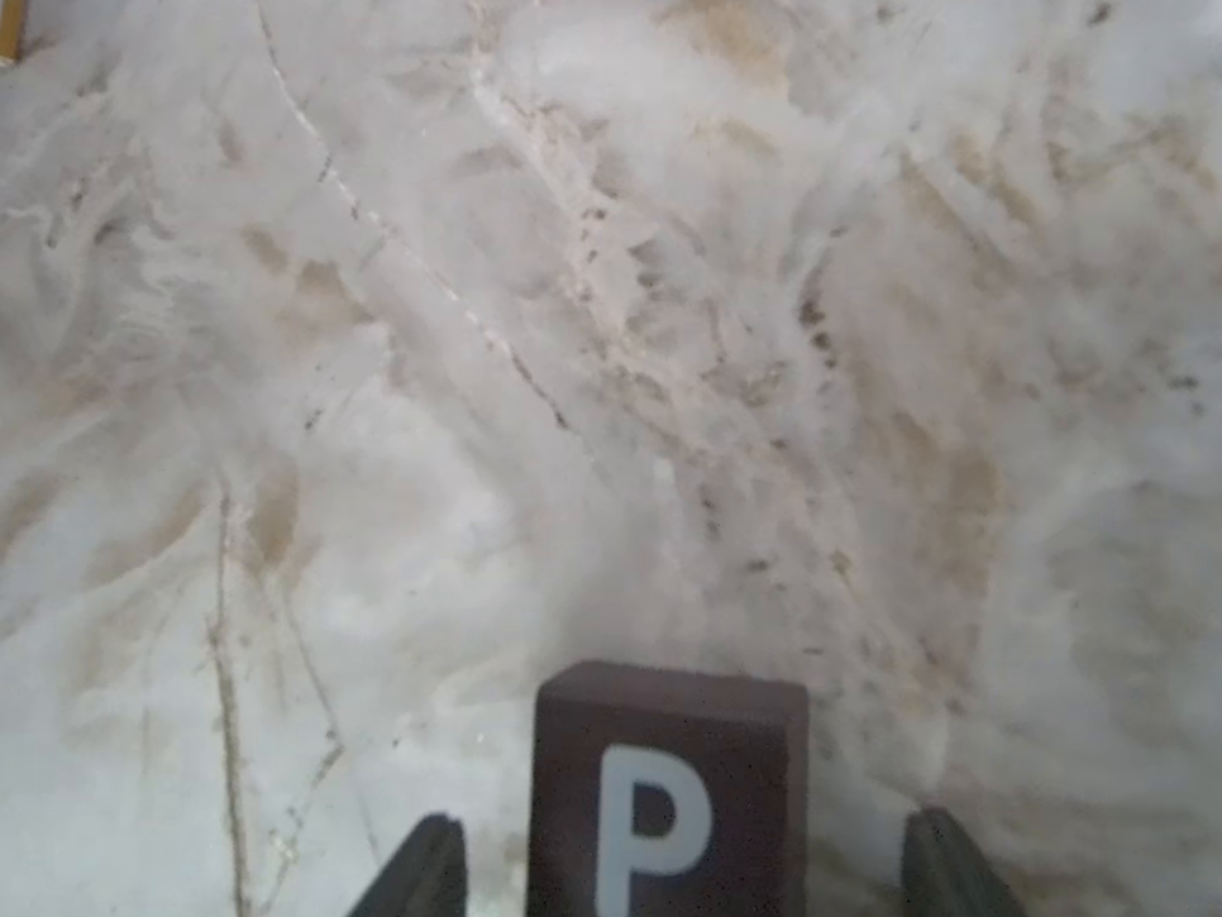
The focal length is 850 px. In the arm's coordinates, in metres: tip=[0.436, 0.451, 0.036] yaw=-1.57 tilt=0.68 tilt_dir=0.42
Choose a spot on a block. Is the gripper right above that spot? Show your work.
Block: at (666, 830)
Going straight down, the gripper lands at: (691, 861)
Error right in the image ≈ -0.002 m
Error up in the image ≈ 0.004 m
Image right, in the arm's axes = (cos(yaw), sin(yaw)) = (cos(-1.57), sin(-1.57)) = (0.001, -1.000)
Image up, in the arm's axes = (-sin(yaw), cos(yaw)) = (1.000, 0.001)
Move = error right × image right + error up × image up = -0.002 × (0.001, -1.000) + 0.004 × (1.000, 0.001) = (0.004, 0.002) m
New position = tip + move = (0.436, 0.451) + (0.004, 0.002) = (0.440, 0.453) m
Distance to move = √(0.004² + 0.002²) = 0.004 m
Lined up (within 0.02 m)? 0.004 < 0.02, so yes
